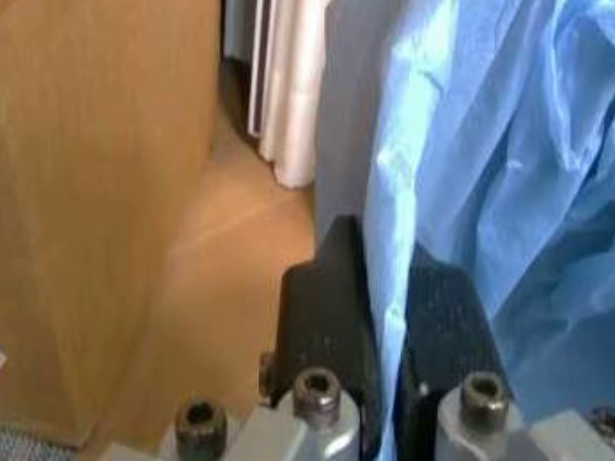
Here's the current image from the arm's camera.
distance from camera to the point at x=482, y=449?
It's about 8.4cm away.
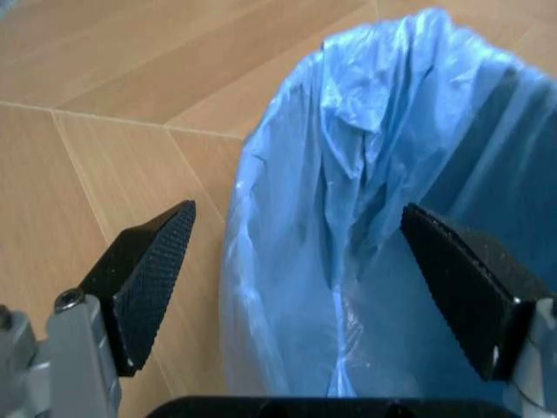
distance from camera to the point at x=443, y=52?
It's about 18.5cm away.
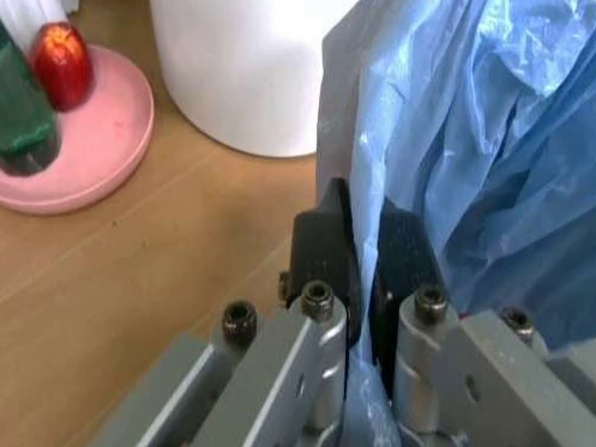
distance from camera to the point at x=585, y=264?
It's about 22.5cm away.
